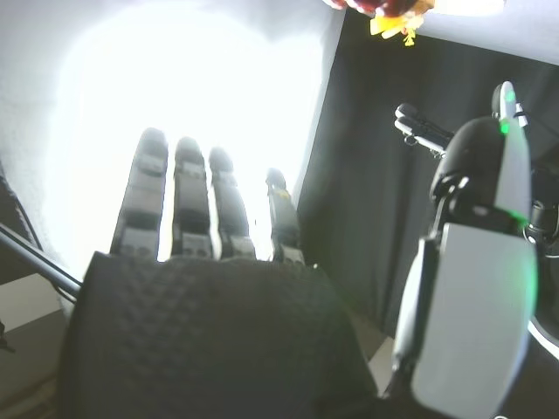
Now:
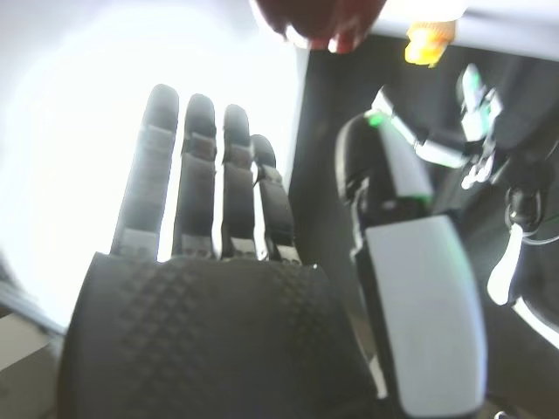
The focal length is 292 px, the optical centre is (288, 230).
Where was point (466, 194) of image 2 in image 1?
hidden
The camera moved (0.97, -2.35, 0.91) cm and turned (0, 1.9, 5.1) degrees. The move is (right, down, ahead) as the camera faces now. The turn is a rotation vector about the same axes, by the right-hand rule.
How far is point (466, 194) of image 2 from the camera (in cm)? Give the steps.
Same point in image 1: hidden, so can't triangulate
Depth by eye ≈ 92.1 cm
